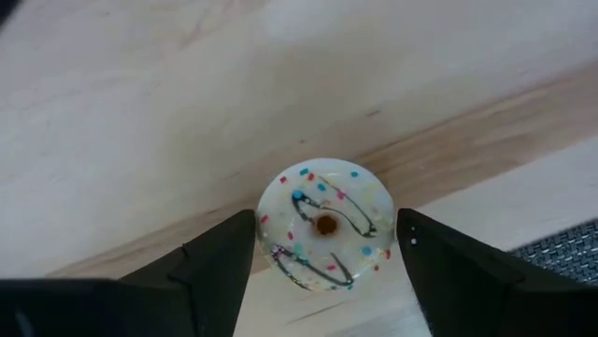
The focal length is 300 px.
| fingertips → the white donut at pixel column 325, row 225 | 0.008 m |
